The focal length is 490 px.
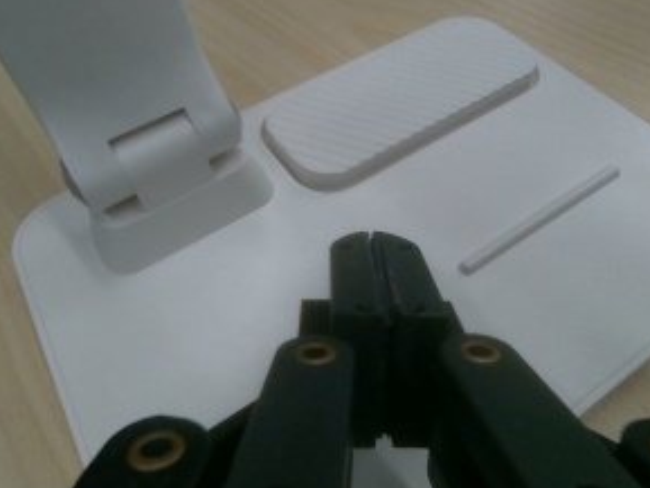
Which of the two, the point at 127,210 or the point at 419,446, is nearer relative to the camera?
the point at 419,446

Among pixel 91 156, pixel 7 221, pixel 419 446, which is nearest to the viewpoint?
pixel 419 446

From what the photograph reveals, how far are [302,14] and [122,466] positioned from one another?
0.689ft

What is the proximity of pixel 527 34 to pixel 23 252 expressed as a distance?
198mm

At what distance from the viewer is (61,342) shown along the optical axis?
11.3 centimetres

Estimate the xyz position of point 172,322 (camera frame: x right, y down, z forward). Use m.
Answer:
(-0.036, 0.018, 0.114)

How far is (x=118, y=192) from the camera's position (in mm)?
108

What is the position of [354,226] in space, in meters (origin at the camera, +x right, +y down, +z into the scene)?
(0.008, -0.005, 0.127)

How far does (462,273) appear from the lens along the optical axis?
119 mm

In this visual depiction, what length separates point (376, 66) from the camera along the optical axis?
0.16m

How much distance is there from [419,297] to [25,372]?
107 millimetres

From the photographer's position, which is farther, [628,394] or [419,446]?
[628,394]

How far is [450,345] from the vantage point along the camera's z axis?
7.0 cm

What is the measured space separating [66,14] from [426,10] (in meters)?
0.17

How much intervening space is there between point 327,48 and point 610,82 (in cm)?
10.9

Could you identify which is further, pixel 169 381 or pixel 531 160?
pixel 531 160

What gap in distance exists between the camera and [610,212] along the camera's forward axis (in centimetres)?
12.7

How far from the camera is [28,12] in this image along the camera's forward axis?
87 millimetres

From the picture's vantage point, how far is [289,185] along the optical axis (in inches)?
5.35

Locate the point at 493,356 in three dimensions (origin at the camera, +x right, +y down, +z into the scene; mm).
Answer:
(24, 16, 69)

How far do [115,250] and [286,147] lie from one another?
0.05 meters

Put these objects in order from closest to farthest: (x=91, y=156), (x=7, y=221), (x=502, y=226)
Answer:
(x=91, y=156) → (x=502, y=226) → (x=7, y=221)

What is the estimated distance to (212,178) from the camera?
12.0cm
